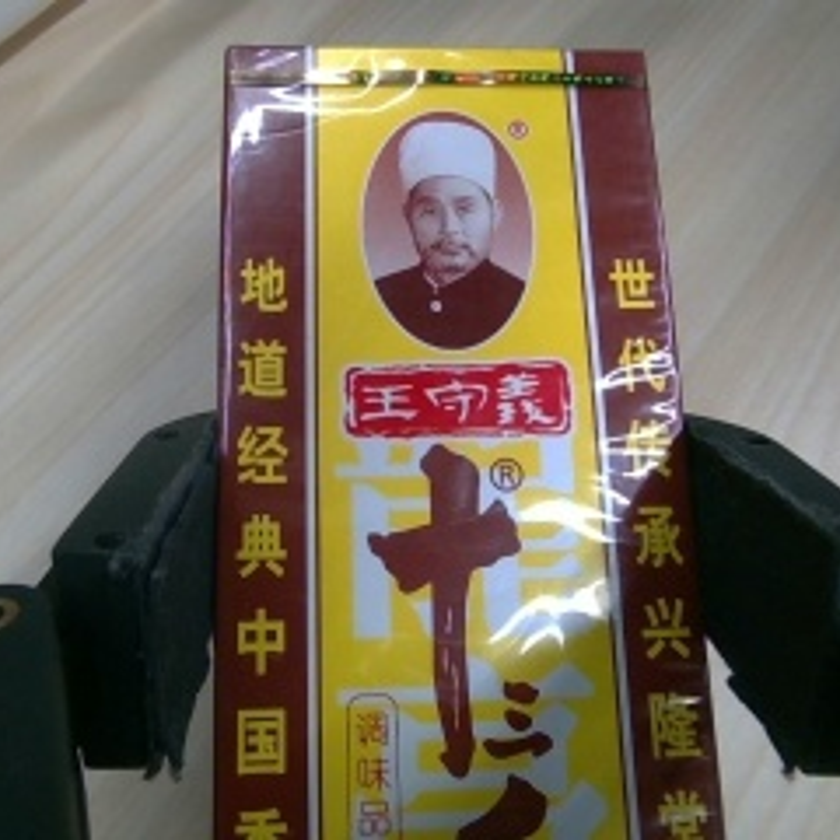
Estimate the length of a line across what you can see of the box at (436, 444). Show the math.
Physical span ≈ 5.0 cm
Endpoints: (222, 444), (680, 444)
Span in the image = 680 − 222 = 458 px
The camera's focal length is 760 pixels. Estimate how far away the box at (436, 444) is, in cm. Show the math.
Distance from the camera = focal length × physical span / span in the image = 760 × 5.0 / 458 = 8.3 cm
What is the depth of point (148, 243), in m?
0.156
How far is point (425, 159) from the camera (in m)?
0.089
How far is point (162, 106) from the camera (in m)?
0.169
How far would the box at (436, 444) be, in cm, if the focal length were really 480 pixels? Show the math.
Distance from the camera = focal length × physical span / span in the image = 480 × 5.0 / 458 = 5.2 cm
